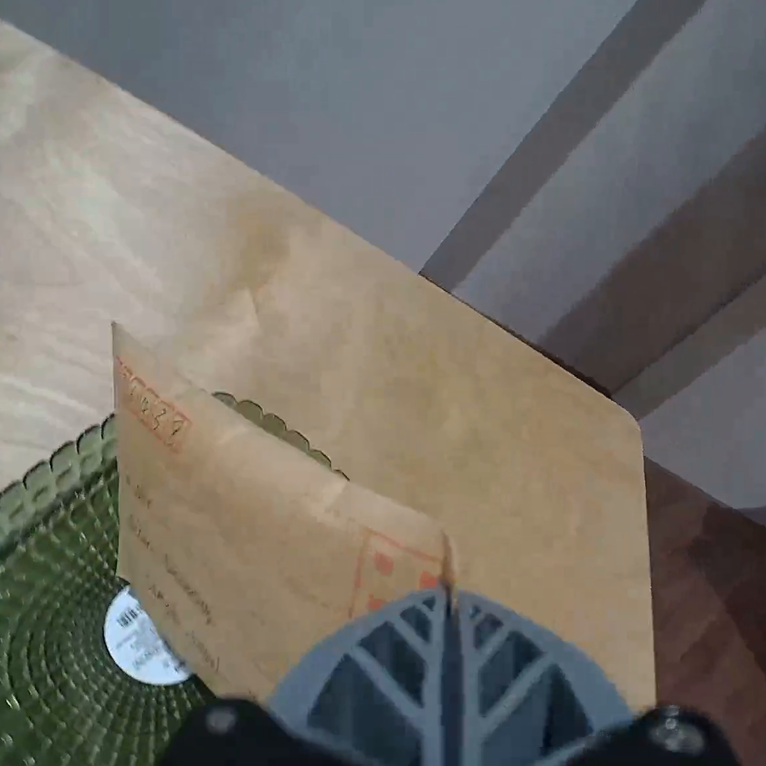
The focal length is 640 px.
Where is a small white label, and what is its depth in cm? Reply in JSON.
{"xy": [137, 648], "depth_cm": 24.7}
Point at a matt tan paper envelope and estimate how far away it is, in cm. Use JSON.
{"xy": [249, 548], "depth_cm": 17.0}
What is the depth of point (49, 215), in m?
0.331
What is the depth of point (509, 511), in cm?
41.3
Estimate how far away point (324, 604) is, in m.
0.156
